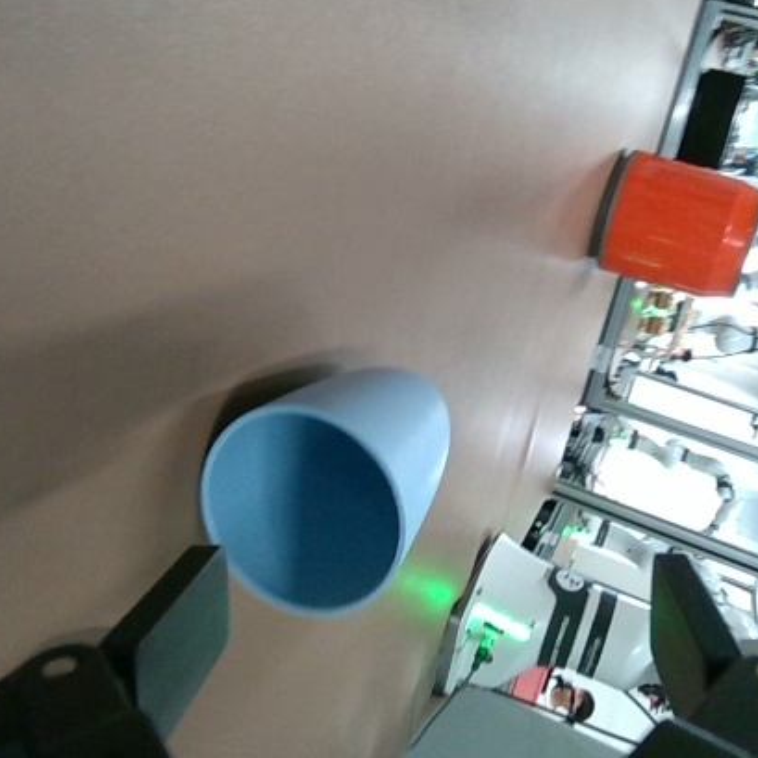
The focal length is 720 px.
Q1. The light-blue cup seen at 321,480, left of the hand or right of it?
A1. Left

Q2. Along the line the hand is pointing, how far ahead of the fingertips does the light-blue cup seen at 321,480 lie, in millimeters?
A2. 137 millimeters

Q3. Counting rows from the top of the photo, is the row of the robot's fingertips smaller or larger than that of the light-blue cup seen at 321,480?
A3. Larger

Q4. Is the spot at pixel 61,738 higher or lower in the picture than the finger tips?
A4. Lower

